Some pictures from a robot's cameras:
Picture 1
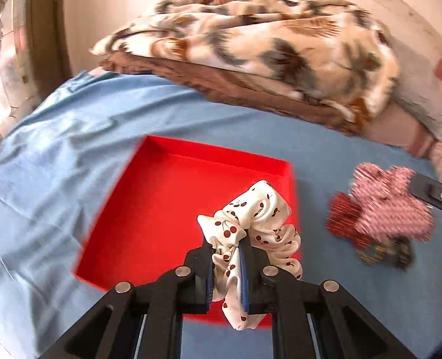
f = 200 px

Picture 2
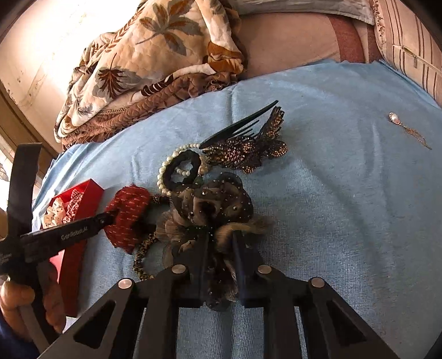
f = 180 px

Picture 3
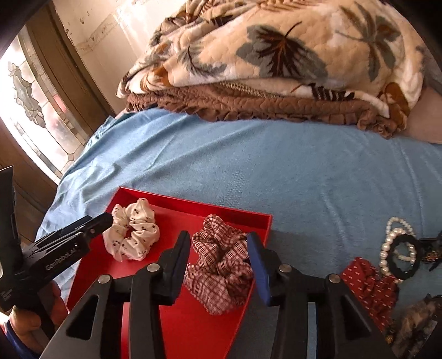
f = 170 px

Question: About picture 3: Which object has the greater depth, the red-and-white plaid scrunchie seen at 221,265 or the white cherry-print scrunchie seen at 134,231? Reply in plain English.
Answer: The white cherry-print scrunchie is the more distant one.

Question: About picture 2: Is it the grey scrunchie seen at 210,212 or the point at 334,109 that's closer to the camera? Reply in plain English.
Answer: It looks like the grey scrunchie seen at 210,212 is nearer.

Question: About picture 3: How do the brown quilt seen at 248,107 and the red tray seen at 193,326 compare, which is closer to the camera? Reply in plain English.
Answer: The red tray is closest.

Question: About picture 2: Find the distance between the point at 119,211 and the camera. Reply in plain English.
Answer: The point at 119,211 sits about 16.3 cm away.

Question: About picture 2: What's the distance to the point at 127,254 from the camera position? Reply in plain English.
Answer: Roughly 16.9 cm from the viewpoint.

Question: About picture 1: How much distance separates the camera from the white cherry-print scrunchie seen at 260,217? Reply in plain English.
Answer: About 11.5 cm.

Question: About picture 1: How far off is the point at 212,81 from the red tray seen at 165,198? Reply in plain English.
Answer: It comes to 33.1 cm.

